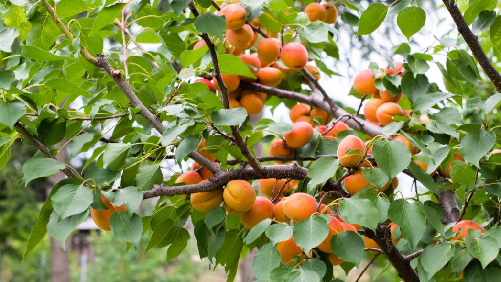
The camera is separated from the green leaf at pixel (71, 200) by 115.2 cm.
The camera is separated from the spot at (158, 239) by 147.1 cm.
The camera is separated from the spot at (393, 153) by 119.6 cm.
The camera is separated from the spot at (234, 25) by 150.7 cm.
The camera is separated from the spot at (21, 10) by 134.0 cm.
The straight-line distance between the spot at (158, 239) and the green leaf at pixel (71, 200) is 33.1 cm.
